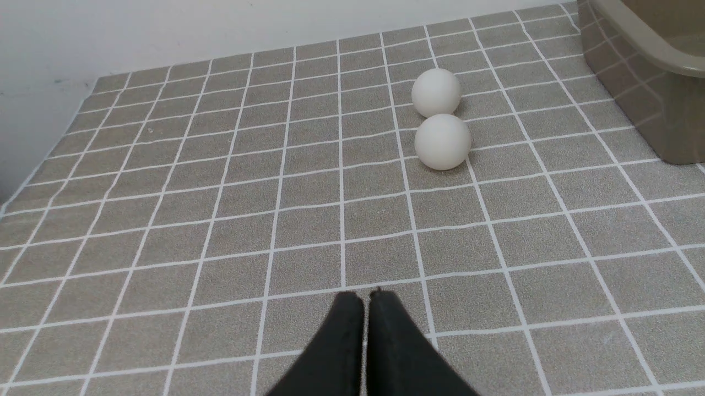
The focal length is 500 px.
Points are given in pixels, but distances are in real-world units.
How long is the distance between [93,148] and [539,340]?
0.401m

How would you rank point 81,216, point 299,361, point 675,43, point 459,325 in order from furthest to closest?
1. point 675,43
2. point 81,216
3. point 459,325
4. point 299,361

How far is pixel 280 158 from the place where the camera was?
0.399 m

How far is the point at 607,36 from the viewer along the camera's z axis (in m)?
0.352

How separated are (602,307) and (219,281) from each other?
0.220 meters

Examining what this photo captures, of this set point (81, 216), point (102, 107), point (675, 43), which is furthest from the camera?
point (102, 107)

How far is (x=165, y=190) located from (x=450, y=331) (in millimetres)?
248

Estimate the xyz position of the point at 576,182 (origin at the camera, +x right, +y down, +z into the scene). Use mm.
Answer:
(147, -14, 331)

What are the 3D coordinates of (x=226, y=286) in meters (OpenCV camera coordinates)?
(-0.079, 0.051, 0.307)

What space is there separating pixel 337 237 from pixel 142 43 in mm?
369

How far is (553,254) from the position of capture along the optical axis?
0.952ft

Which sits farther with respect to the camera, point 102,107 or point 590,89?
point 102,107

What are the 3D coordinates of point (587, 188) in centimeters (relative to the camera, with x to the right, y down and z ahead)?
(15.2, -1.0, 32.6)

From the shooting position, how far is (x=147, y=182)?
0.400m

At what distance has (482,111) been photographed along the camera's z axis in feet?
1.338

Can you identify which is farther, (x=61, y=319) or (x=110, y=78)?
(x=110, y=78)

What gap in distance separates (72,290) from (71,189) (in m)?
0.118

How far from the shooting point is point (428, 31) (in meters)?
0.528

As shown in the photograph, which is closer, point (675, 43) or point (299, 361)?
point (299, 361)

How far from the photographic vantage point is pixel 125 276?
32.5cm

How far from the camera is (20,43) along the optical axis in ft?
1.754

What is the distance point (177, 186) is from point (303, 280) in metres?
0.152

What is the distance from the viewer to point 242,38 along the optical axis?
0.552 metres
